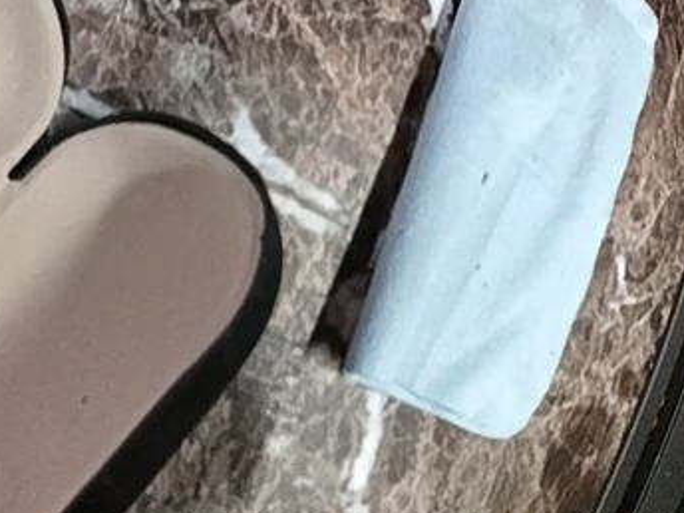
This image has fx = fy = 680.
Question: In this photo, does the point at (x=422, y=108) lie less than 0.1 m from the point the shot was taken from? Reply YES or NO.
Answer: NO.

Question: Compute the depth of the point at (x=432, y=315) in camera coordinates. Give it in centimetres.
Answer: 14.7 cm.

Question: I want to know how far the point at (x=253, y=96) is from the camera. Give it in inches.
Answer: 5.5 in.

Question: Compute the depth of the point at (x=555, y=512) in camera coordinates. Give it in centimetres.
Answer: 17.5 cm.

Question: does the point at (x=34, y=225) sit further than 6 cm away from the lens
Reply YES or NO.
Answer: YES.

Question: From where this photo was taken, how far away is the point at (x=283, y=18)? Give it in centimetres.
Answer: 14.2 cm.

